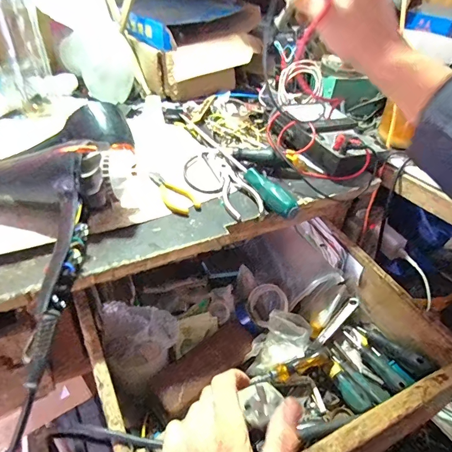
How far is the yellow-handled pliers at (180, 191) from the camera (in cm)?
49.6
